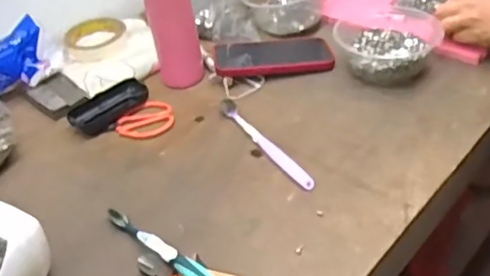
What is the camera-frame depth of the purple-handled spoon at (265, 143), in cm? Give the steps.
Opposite edges: (222, 101), (312, 189)
True span across the view ≈ 15.0 cm
Span in pixels = sqrt((312 - 222)^2 + (189 - 101)^2) = 126 px
Focal length ≈ 580 px
Distance from the camera = focal length * true span / span in pixels = 580 * 15.0 / 126 = 69.0 cm
